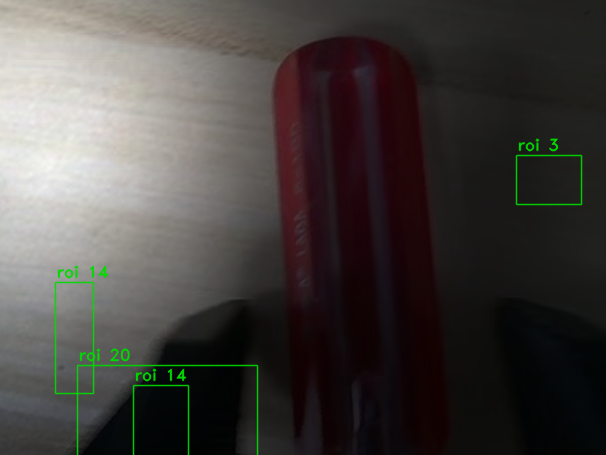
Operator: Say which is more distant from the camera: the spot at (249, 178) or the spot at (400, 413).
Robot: spot at (249, 178)
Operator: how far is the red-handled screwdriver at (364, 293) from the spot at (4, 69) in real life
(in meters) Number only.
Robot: 0.081
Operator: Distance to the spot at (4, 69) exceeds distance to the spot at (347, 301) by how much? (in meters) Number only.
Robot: 0.025
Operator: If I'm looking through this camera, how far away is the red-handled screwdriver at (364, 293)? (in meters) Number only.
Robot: 0.093
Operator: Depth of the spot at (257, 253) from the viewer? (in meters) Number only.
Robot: 0.107
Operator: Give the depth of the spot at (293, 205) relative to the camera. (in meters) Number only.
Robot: 0.103
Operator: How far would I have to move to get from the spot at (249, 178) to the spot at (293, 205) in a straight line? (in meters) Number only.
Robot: 0.012
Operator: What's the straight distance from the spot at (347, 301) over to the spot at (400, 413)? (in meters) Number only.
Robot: 0.018
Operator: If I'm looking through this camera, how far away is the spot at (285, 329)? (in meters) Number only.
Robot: 0.108
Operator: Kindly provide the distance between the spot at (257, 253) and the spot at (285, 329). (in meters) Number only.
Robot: 0.014
